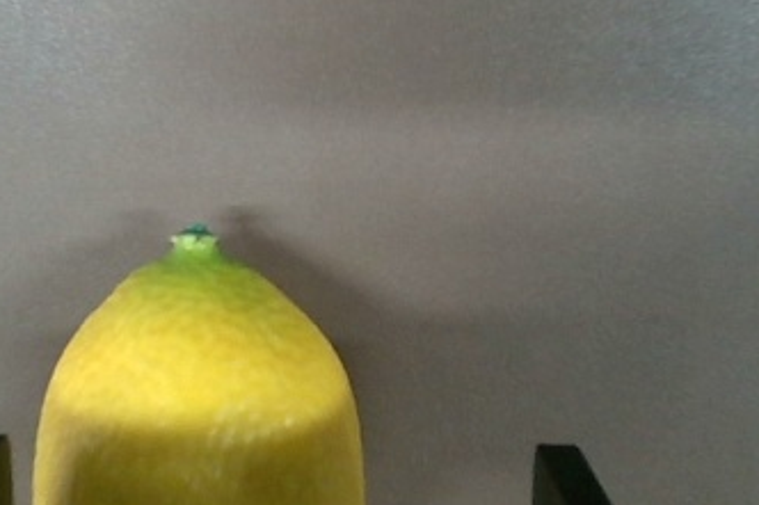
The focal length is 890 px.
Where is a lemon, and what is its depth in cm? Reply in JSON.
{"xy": [197, 467], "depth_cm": 14.4}
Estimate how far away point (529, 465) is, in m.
0.205
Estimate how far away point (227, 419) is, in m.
0.149
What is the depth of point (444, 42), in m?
0.190
